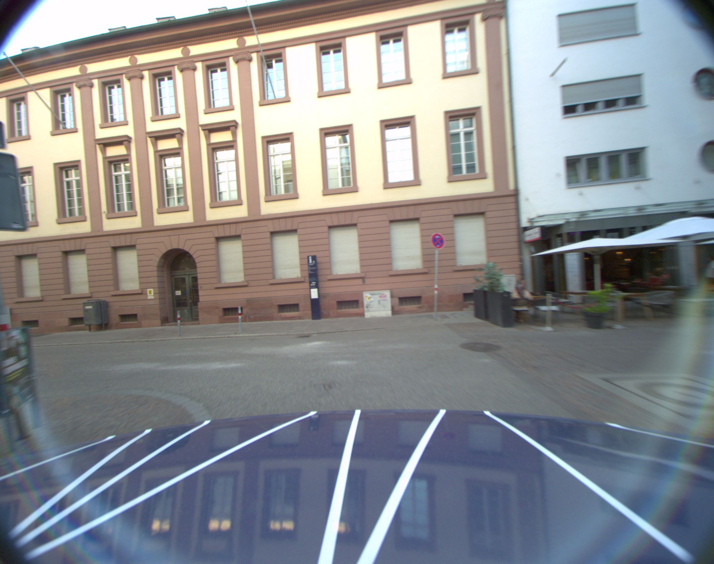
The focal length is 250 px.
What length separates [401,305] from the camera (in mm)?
10961

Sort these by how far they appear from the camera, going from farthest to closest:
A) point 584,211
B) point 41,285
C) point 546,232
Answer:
1. point 41,285
2. point 546,232
3. point 584,211

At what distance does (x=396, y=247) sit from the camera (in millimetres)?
11020

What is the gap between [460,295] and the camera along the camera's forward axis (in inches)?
413

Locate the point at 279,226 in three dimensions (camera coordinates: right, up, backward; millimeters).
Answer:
(-3549, 2622, -11250)

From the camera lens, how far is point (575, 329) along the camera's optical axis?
7011mm

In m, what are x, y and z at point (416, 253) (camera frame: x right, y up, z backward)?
(2.53, 1.36, -10.92)

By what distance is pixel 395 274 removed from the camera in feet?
35.3

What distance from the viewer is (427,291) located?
10670 millimetres

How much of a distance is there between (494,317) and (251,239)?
1017 centimetres

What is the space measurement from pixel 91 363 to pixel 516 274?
14.5 meters

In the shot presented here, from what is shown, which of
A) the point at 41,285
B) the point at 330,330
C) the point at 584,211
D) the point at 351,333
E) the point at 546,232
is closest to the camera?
the point at 351,333

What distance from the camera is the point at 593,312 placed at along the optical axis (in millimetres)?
6670

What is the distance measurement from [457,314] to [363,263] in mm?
4490

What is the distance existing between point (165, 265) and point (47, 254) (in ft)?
20.0

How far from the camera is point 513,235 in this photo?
10276 millimetres

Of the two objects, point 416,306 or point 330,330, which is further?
point 416,306

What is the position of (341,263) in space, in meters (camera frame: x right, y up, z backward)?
(-0.77, 0.94, -11.27)

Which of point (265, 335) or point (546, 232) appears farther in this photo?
point (546, 232)

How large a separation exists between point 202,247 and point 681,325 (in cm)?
1698

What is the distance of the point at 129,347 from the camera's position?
9005mm

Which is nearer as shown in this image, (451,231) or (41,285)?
(451,231)

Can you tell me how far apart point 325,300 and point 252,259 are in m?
3.87
